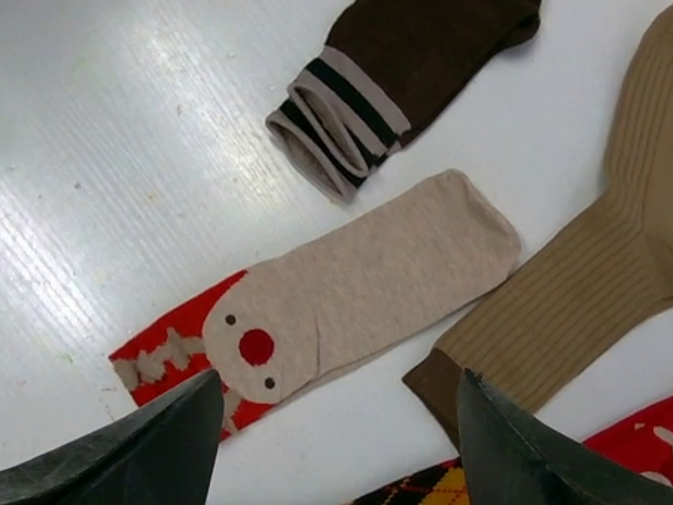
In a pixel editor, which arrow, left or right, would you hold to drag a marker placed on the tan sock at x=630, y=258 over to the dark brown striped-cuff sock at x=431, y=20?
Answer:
left
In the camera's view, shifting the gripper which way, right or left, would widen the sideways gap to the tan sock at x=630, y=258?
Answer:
left
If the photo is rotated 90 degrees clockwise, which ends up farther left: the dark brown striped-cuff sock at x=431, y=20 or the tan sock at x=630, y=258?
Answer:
the tan sock
